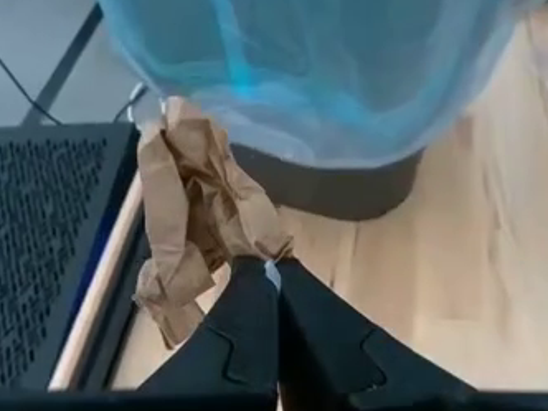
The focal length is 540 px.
**Distance to the spot at pixel (499, 198) exceeds distance to the crumpled brown scrap at (193, 213) by how much?**
26.9 centimetres

**depth from camera for the spot at pixel (23, 15)**
221.2 centimetres

**depth of the spot at pixel (76, 278) relative to the spot at pixel (18, 400), how much more**
59.7 centimetres

**Of the spot at pixel (56, 164) and the spot at pixel (88, 51), which sits deeper in the scene?**
the spot at pixel (88, 51)

**Estimate the distance that separates the crumpled brown scrap at (193, 213) and the spot at pixel (499, 198).**
32.2 centimetres

**What is the distance between the camera and the spot at pixel (253, 264)?**
10.3 centimetres

**Checking: how far is the spot at pixel (76, 278) from the spot at pixel (23, 15)?**
201.1 centimetres

**dist the spot at pixel (56, 164) to the spot at pixel (88, 51)?**
138.3 centimetres

